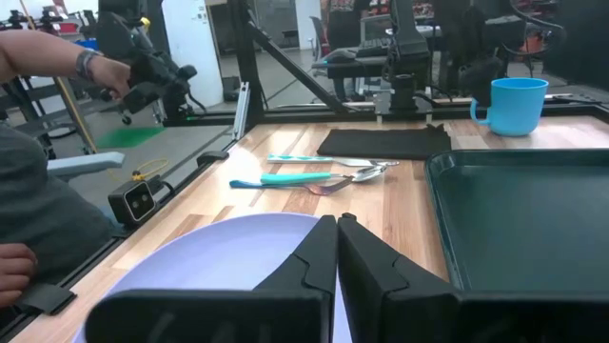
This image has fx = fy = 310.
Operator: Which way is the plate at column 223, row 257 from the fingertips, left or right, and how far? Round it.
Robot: 0.10 m left
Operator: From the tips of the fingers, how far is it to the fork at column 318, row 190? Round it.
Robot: About 0.35 m
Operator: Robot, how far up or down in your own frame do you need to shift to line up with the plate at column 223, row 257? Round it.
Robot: 0.15 m down
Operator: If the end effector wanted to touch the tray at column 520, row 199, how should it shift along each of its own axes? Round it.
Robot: 0.26 m right, 0.11 m down, 0.26 m forward
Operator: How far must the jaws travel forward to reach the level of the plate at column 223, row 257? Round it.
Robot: About 0.19 m
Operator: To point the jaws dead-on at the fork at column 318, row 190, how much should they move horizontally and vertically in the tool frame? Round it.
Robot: 0.01 m right, 0.13 m down
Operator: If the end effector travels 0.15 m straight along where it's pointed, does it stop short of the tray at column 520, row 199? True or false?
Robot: True
